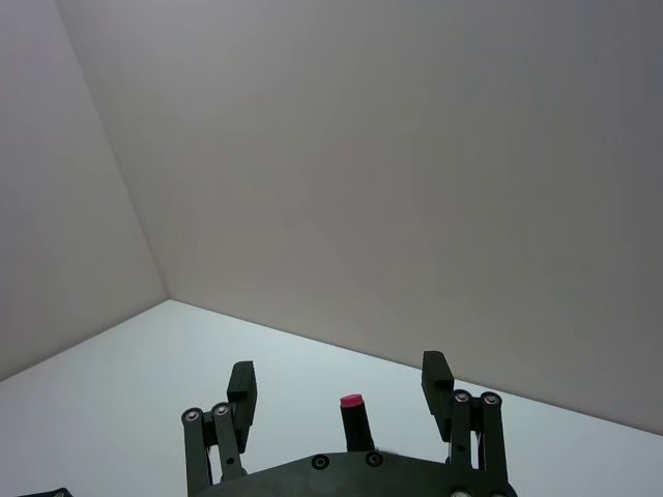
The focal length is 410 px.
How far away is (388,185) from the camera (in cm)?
42.4

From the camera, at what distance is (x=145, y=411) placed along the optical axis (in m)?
0.54

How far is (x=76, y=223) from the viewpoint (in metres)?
0.74

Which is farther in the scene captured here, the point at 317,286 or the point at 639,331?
the point at 317,286

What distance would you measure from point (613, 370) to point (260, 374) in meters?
0.41

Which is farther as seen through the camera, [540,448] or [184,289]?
[184,289]

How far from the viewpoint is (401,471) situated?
9.3 centimetres

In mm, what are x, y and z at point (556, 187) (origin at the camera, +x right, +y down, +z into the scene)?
(179, -48, 320)

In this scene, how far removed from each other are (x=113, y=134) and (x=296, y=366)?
58.8cm

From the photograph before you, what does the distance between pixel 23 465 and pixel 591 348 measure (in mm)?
648

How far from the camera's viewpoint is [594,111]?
0.931 ft

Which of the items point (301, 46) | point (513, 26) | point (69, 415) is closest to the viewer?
point (513, 26)

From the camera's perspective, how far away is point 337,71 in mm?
407

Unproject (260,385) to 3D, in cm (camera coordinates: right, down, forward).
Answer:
(-9.1, 18.0, 53.7)

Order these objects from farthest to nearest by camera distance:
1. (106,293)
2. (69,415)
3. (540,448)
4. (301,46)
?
(106,293)
(69,415)
(301,46)
(540,448)

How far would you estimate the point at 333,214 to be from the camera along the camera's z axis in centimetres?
49.5

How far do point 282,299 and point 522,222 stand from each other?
39.3 cm

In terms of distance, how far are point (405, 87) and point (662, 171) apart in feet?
0.67

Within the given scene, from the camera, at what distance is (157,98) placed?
63.3cm

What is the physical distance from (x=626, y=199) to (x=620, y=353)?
13.5cm

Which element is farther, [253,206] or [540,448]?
[253,206]

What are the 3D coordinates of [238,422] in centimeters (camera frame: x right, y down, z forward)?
(-3.1, 6.0, 14.1)

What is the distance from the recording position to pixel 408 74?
0.36m
